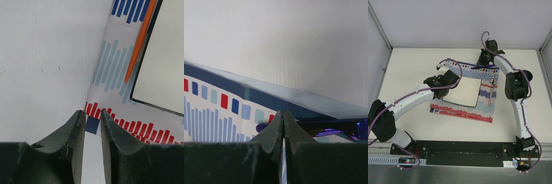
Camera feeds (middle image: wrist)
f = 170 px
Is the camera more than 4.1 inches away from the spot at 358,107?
yes
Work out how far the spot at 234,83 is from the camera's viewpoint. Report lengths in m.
0.200 metres
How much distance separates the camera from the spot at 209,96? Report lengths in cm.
22.7 centimetres
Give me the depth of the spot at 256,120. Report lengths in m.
0.196 metres
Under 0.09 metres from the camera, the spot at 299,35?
no
